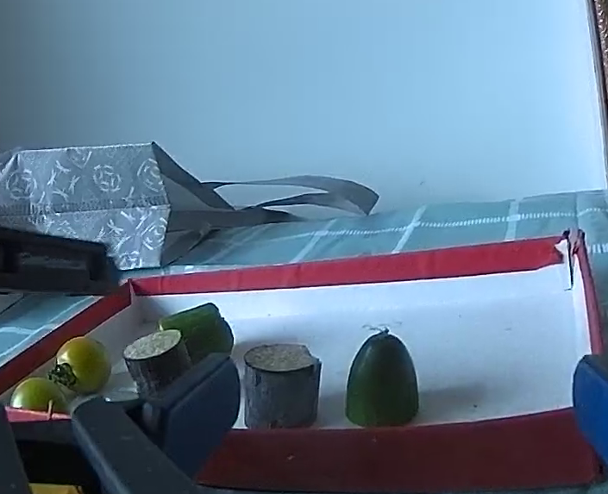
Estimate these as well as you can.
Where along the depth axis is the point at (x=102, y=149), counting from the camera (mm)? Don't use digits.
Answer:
Five hundred eighty-eight millimetres
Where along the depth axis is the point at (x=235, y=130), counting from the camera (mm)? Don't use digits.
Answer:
Eight hundred sixty-three millimetres
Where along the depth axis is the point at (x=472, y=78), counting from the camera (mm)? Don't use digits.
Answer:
Seven hundred thirty millimetres
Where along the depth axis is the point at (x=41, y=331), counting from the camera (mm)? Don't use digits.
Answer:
Four hundred ninety-nine millimetres
